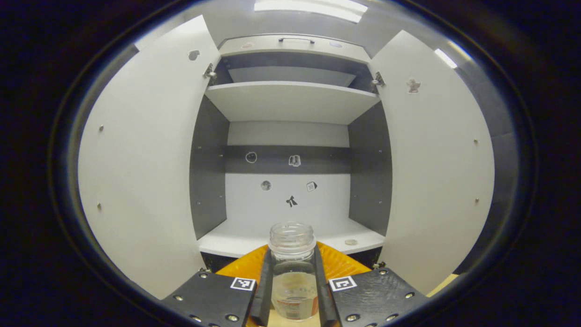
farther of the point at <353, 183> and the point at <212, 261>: The point at <353, 183>
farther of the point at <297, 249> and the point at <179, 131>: The point at <179, 131>
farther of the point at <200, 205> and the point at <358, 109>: The point at <358, 109>
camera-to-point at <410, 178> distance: 0.25 m
